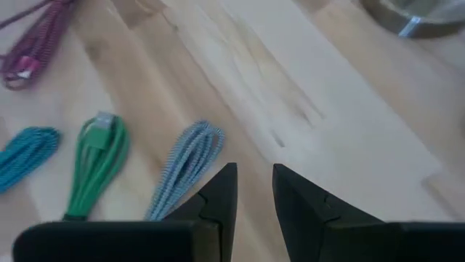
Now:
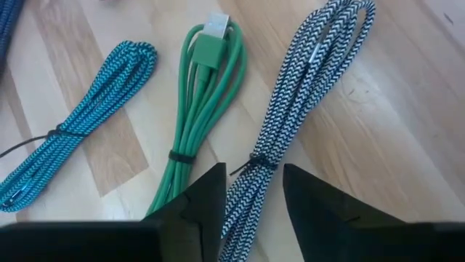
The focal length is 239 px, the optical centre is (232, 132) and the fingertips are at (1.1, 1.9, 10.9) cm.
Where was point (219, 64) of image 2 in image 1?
[106, 146]
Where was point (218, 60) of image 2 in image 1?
[105, 143]
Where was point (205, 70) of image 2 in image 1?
[96, 151]
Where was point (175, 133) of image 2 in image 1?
[69, 199]
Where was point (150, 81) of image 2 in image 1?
[52, 157]
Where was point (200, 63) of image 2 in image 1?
[92, 146]
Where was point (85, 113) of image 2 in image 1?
out of view
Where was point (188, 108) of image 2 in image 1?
[81, 179]
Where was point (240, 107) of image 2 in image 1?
[123, 177]
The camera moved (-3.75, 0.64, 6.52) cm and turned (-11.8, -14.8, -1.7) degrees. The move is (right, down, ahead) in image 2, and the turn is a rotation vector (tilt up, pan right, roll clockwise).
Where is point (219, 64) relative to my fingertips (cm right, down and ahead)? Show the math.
Match in image 1: (106, 146)
Lens distortion: small
With the camera's turn undone = (106, 146) rotated by (11.8, 14.8, 1.7) degrees = (177, 95)
Shift in x = 177 − 219 = -42 px
Pixels from centre = 177 − 232 = -55 px
Depth = (focal length × move right − pixels from centre × move ahead) / shift = (239 × (-3.75) − (-55) × 6.52) / (-42) = (-896.25 − (-358.6)) / (-42) = -537.65 / (-42) = 12.8 cm
Right of the camera = (x − centre x) × depth / focal length = (219 − 232) × 12.8 / 239 = -0.7 cm
Down from the camera = (y − centre y) × depth / focal length = (64 − 132) × 12.8 / 239 = -3.6 cm
From the fingertips = (right, down, depth) − fingertips = (-0.7, -3.6, 12.8) − (1.1, 1.9, 10.9) = (-1.8, -5.5, 1.9) cm
Between the fingers? no
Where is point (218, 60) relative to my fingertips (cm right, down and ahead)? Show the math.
Match in image 1: (105, 143)
Lens distortion: small
With the camera's turn undone = (105, 143) rotated by (11.8, 14.8, 1.7) degrees = (176, 92)
Shift in x = 176 − 218 = -42 px
Pixels from centre = 176 − 232 = -56 px
Depth = (focal length × move right − pixels from centre × move ahead) / shift = (239 × (-3.75) − (-56) × 6.52) / (-42) = (-896.25 − (-365.12)) / (-42) = -531.13 / (-42) = 12.6 cm
Right of the camera = (x − centre x) × depth / focal length = (218 − 232) × 12.6 / 239 = -0.7 cm
Down from the camera = (y − centre y) × depth / focal length = (60 − 132) × 12.6 / 239 = -3.8 cm
From the fingertips = (right, down, depth) − fingertips = (-0.7, -3.8, 12.6) − (1.1, 1.9, 10.9) = (-1.8, -5.7, 1.7) cm
Between the fingers? no
